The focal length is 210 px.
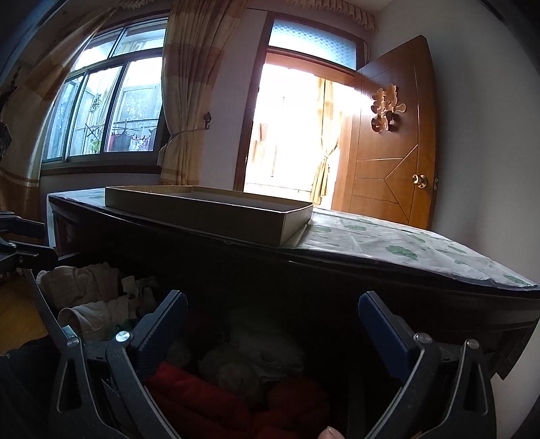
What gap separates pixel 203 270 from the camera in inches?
6.93

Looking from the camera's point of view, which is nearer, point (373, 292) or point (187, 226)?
point (373, 292)

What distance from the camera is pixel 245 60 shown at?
3.049ft

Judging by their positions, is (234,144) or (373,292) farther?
(234,144)

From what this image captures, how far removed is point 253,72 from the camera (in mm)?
968

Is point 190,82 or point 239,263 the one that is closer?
point 239,263

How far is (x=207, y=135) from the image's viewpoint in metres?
1.018

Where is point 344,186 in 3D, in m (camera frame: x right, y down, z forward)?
(0.448, -0.299, 1.262)

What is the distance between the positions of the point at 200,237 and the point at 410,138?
92.0 cm

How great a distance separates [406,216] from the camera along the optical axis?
2.438 feet

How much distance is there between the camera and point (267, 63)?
1.072m

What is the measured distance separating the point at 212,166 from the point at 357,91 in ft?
3.338

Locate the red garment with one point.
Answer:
[199,392]

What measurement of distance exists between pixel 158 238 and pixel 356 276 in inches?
7.14

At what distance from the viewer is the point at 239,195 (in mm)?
391

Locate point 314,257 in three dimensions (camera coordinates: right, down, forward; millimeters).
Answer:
(32, 19, 161)

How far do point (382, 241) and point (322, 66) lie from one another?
1.379 m

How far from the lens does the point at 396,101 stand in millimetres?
726
